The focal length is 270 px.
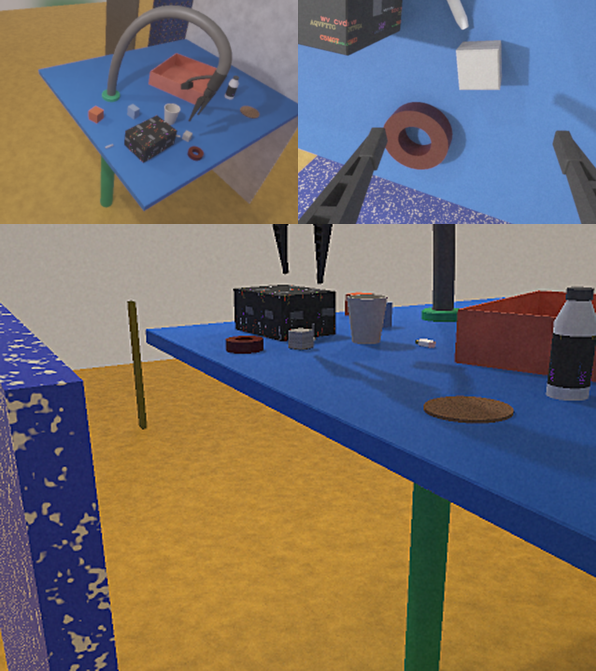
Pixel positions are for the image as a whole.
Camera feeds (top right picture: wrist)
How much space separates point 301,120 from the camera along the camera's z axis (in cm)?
30.0

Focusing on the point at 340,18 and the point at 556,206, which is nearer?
the point at 340,18

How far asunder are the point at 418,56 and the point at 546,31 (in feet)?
0.354

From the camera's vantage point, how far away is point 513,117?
0.794 feet

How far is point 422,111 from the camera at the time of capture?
0.795 ft

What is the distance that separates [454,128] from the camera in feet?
0.857

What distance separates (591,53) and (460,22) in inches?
4.09

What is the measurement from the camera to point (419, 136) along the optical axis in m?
0.275

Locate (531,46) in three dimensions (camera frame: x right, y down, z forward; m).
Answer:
(0.067, -0.052, 0.210)

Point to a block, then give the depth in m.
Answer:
[479,65], 0.195 m

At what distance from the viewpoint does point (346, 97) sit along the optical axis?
0.897 ft

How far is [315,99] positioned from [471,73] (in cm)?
17.4

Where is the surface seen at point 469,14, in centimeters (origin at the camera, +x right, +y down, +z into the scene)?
(1.8, -7.7, 21.0)

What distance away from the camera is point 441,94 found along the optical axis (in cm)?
24.8

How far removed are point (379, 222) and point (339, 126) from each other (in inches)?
17.31

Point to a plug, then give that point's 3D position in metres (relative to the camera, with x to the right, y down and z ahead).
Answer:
(453, 0), at (0.005, -0.084, 0.199)

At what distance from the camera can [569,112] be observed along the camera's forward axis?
22.8 centimetres
